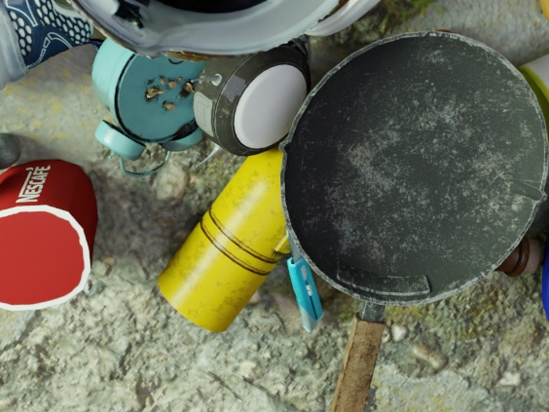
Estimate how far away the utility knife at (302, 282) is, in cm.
70.2
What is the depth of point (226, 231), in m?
0.66
